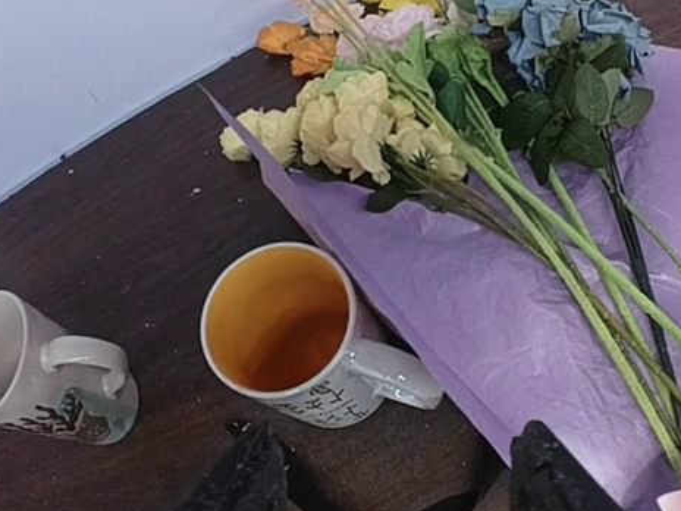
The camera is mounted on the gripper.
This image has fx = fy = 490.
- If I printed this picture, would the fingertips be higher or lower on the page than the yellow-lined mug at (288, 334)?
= lower
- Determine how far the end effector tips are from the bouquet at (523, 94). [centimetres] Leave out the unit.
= 34.2
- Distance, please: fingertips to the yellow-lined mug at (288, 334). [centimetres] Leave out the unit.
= 24.6
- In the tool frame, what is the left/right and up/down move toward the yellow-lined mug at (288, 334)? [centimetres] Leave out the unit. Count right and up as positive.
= [-7.4, -13.6]
